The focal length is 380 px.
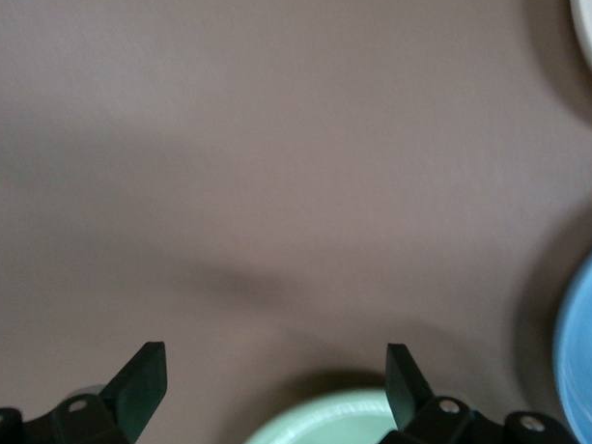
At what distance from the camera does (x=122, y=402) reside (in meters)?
0.115

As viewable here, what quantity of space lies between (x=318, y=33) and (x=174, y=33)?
8.3 centimetres

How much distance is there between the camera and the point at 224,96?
221 millimetres

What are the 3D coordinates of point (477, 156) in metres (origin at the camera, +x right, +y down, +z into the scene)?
(0.109, -0.039, 0.222)

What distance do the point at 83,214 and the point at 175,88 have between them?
9.6cm

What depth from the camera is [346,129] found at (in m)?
0.222

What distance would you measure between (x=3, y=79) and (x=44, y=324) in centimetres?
15.3

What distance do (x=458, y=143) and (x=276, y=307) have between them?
15.0cm

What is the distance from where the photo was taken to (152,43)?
0.217 metres

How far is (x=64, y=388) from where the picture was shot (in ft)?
0.813

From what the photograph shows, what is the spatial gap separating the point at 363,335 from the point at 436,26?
191 millimetres

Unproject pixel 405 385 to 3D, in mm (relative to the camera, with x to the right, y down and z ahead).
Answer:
(35, 53, 120)

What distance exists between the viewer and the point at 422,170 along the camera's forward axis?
0.224 meters

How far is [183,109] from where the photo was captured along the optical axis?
0.222 metres

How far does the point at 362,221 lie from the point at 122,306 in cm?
16.2

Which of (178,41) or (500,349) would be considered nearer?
(178,41)

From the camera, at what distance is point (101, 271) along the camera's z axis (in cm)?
23.6

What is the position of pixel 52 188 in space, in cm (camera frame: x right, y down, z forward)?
(-14.9, -2.0, 23.0)

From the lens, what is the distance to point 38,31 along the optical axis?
0.218m

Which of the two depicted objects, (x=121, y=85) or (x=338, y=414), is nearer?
(x=121, y=85)

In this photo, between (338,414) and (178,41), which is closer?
(178,41)
